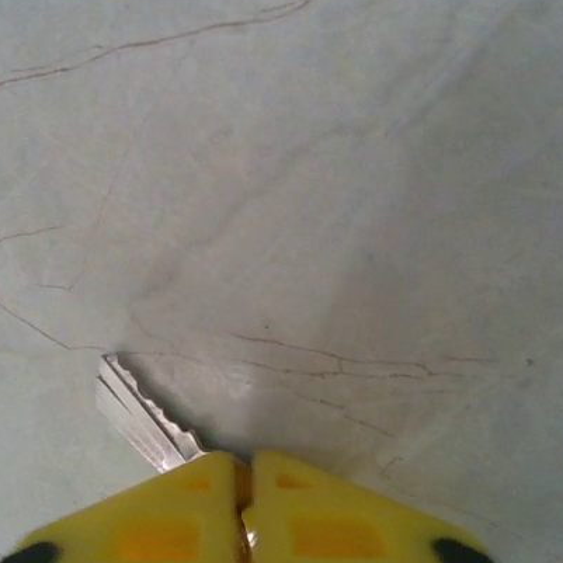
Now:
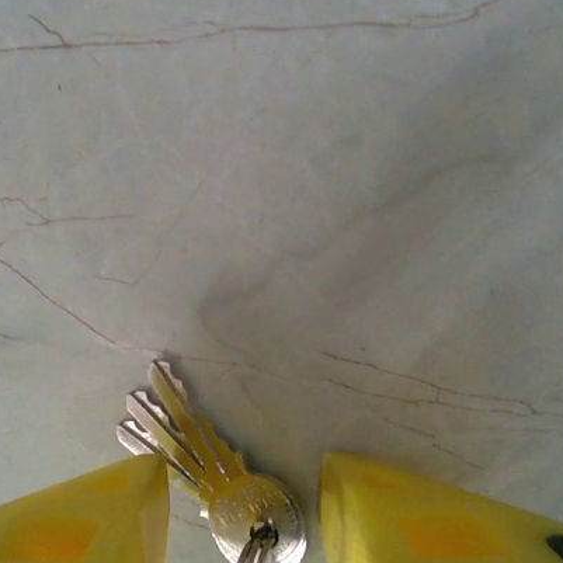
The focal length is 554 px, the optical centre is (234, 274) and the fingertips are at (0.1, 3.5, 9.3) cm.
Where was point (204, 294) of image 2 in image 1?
[127, 290]
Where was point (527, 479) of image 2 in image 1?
[435, 443]
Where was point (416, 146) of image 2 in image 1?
[279, 129]
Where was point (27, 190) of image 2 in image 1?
out of view
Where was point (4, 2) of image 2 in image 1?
out of view
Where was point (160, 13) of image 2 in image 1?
[58, 45]
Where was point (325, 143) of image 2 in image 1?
[203, 138]
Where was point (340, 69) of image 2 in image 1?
[205, 69]
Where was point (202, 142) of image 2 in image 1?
[106, 152]
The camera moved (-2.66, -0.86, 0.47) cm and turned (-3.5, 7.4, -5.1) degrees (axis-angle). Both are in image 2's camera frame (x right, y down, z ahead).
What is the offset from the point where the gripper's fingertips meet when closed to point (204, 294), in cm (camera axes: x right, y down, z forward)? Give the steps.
Match in image 1: (127, 290)
Lens distortion: small
Without the rotation = (127, 290) rotated by (3.5, -7.4, 5.1) degrees = (51, 243)
Parallax in x = 51 - 204 = -153 px
Pixels from centre = 51 - 234 = -183 px
Depth = (focal length · move right - pixels from centre · move ahead) / parallax = (554 · (-2.66) - (-183) · 0.47) / (-153) = (-1473.64 - (-86.01)) / (-153) = -1387.63 / (-153) = 9.1 cm
Right of the camera = (x - centre x) · depth / focal length = (204 - 234) · 9.1 / 554 = -0.5 cm
Down from the camera = (y - centre y) · depth / focal length = (294 - 274) · 9.1 / 554 = 0.3 cm
Offset = (right, down, depth) - fingertips = (-0.5, 0.3, 9.1) - (0.1, 3.5, 9.3) = (-0.6, -3.2, -0.2) cm
Between the fingers? no
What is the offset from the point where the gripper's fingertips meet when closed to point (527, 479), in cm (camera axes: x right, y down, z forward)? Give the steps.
Match in image 1: (435, 443)
Lens distortion: small
Without the rotation = (435, 443) rotated by (3.5, -7.4, 5.1) degrees = (341, 415)
Parallax in x = 341 - 527 = -186 px
Pixels from centre = 341 - 234 = 107 px
Depth = (focal length · move right - pixels from centre · move ahead) / parallax = (554 · (-2.66) - 107 · 0.47) / (-186) = (-1473.64 - 50.29) / (-186) = -1523.93 / (-186) = 8.2 cm
Right of the camera = (x - centre x) · depth / focal length = (527 - 234) · 8.2 / 554 = 4.3 cm
Down from the camera = (y - centre y) · depth / focal length = (479 - 274) · 8.2 / 554 = 3.0 cm
Offset = (right, down, depth) - fingertips = (4.3, 3.0, 8.2) - (0.1, 3.5, 9.3) = (4.2, -0.5, -1.1) cm
Between the fingers? maybe
